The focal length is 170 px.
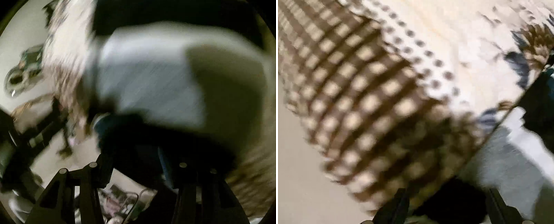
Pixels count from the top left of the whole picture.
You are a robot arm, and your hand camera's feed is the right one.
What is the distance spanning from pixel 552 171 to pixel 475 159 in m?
0.13

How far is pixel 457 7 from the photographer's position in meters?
0.21

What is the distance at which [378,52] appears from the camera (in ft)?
0.63

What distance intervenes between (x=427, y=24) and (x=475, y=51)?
0.233 feet

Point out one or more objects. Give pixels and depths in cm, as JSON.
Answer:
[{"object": "patterned cream rug", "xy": [434, 27], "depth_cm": 20.2}]

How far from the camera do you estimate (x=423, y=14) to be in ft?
0.67

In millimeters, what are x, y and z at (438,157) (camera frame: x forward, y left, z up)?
(174, -24, -47)

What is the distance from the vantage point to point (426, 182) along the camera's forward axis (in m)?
0.17

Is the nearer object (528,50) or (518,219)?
(518,219)

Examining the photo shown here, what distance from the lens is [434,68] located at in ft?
0.63

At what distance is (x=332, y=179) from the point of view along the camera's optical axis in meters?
0.16

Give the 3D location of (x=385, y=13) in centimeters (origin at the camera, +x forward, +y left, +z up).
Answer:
(20.2, 4.5, 13.4)

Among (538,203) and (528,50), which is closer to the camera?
(538,203)

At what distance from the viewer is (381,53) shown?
0.19 meters

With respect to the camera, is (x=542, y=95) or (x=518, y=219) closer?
(x=518, y=219)

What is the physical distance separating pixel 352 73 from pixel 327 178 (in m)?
0.12

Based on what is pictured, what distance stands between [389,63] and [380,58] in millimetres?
13

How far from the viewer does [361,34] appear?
195 mm
